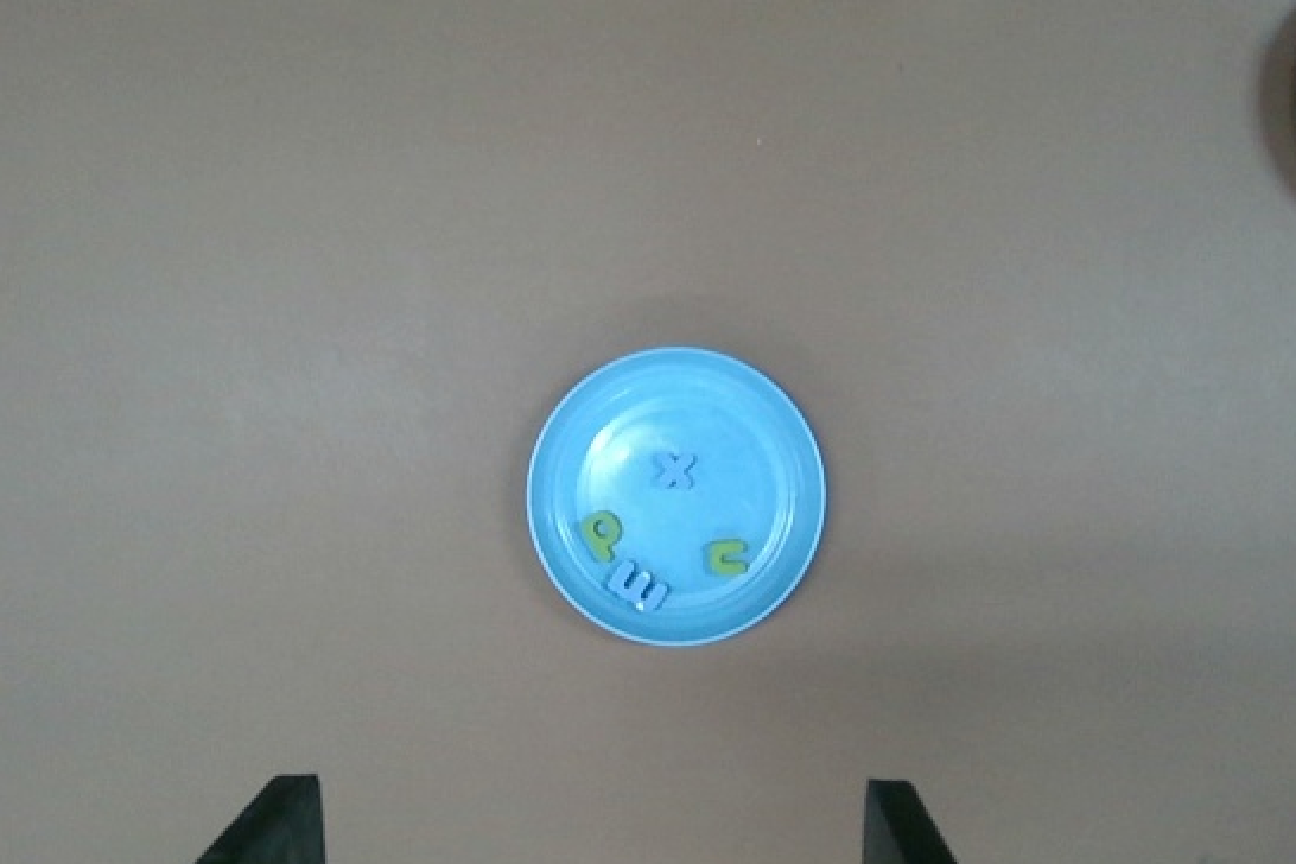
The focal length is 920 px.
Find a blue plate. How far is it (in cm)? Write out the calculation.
Pixel: (765, 456)
Opposite edges: (525, 497), (827, 497)
Size in the image = 827 - 525 = 302 px
Physical size ≈ 20.1 cm
Distance from the camera = focal length * physical size / size in the image = 920 * 20.1 / 302 = 61.2 cm
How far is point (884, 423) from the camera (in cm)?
64.0
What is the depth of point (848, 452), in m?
0.64
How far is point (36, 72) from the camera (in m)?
0.63
